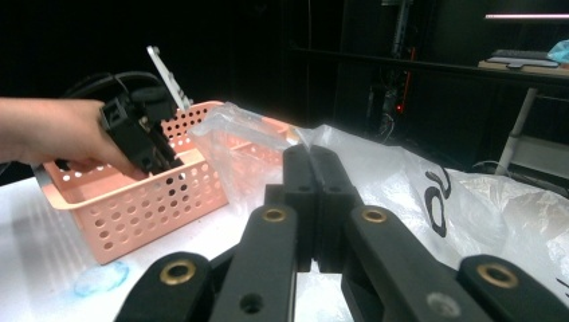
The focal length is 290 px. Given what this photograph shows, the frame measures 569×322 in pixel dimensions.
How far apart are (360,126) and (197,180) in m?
1.512

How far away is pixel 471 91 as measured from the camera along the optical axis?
4.935ft

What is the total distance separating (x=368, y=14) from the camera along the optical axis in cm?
140.7

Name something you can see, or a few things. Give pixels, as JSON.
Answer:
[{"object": "plastic bag", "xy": [469, 201]}]

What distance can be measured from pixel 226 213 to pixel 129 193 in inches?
4.78

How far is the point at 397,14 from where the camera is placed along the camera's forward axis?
1773 millimetres

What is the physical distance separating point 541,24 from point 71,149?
185.3cm

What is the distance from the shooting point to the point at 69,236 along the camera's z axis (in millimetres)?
340

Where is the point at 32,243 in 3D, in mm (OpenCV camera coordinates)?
(-287, 95, 332)

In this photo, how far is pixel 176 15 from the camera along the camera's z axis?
1.145 meters

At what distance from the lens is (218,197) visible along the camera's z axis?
0.375m

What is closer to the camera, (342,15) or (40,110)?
(40,110)

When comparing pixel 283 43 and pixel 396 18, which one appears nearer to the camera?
pixel 283 43

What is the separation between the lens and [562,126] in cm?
123.1

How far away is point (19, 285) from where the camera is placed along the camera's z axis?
281 mm

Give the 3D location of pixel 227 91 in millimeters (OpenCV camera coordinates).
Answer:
(-283, -344, 1458)

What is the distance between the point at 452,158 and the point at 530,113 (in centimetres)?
44.4
